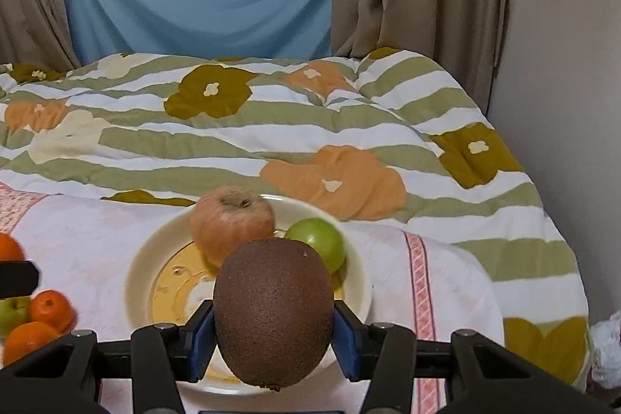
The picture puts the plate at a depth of 31.2 cm.
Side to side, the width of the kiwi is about 4.1 cm.
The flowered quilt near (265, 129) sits 83.2 cm from the camera.
